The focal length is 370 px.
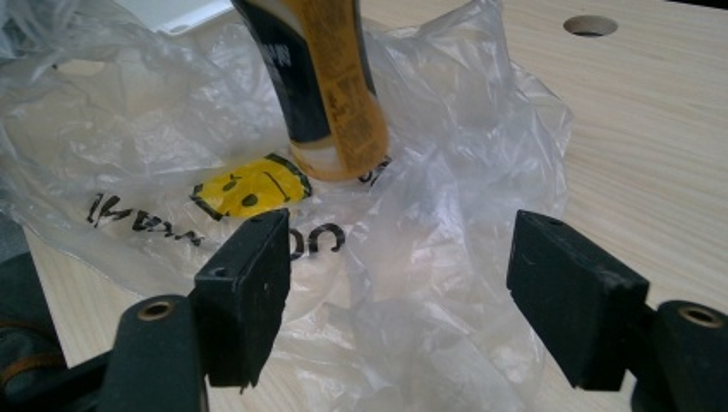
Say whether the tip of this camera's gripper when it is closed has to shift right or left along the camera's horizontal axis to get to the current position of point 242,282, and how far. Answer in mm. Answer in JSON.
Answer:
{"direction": "left", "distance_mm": 31}

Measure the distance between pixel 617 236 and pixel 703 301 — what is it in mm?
48

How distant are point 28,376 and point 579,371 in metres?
0.348

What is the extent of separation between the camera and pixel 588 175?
0.820 feet

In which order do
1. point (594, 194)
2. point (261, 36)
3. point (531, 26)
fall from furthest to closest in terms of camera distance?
point (531, 26), point (594, 194), point (261, 36)

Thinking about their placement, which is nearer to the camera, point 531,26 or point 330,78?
point 330,78

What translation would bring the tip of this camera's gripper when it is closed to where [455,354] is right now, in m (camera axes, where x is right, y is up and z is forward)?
(0.037, -0.067, 0.072)

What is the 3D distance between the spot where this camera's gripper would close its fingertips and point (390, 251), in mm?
118

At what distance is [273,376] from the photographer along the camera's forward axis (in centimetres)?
19.1

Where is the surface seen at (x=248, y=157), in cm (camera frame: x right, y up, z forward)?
(-9.0, 3.8, 29.2)

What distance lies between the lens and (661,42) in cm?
34.2

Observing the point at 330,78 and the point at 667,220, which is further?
the point at 667,220

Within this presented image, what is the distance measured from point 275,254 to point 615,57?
38.1 cm

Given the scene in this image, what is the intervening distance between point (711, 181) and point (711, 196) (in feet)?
0.047

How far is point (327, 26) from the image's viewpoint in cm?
16.6

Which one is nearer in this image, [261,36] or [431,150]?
[261,36]

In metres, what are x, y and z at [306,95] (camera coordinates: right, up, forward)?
(-0.029, 0.056, 0.188)

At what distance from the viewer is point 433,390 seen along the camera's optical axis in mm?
175

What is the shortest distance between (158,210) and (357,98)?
0.568ft

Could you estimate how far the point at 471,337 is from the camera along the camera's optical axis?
0.619ft

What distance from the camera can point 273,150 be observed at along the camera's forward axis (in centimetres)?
29.3

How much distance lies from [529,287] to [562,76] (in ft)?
1.001

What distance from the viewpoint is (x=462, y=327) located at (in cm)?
19.2

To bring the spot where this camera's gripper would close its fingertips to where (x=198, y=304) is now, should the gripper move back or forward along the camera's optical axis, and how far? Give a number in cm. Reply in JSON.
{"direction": "back", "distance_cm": 4.5}

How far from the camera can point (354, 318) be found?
20.5 cm

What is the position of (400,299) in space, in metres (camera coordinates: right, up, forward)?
(0.021, -0.052, 0.208)

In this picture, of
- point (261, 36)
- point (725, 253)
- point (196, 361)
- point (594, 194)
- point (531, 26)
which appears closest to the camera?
point (196, 361)
